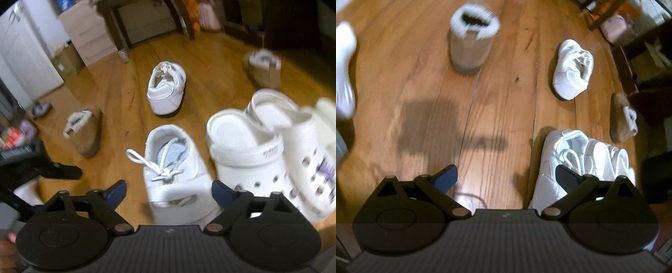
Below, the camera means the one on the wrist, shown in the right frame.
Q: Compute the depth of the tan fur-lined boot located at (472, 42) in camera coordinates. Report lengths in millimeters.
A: Approx. 224 mm.
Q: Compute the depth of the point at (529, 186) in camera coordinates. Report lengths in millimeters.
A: Approx. 298 mm.
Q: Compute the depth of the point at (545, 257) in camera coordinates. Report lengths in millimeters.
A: Approx. 37 mm.
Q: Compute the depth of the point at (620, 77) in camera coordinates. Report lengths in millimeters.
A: Approx. 643 mm.
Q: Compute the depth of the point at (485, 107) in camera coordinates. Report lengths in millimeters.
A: Approx. 293 mm.
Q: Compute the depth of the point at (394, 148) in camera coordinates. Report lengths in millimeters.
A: Approx. 207 mm.
